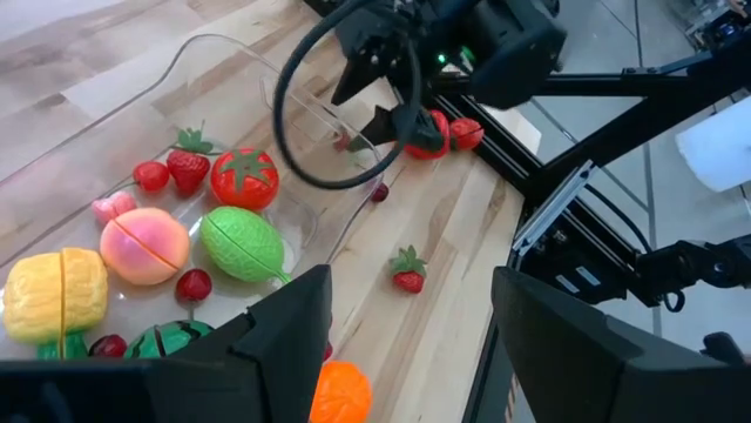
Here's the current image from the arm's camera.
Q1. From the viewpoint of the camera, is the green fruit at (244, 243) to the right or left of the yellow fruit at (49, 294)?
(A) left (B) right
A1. B

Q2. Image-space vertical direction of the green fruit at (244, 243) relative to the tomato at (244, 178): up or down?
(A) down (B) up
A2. A

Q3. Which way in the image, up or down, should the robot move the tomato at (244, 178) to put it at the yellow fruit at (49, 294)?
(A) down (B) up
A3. A

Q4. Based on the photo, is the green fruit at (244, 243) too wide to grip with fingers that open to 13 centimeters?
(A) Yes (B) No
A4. B

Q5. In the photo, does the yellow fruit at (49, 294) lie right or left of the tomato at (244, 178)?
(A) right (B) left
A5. B

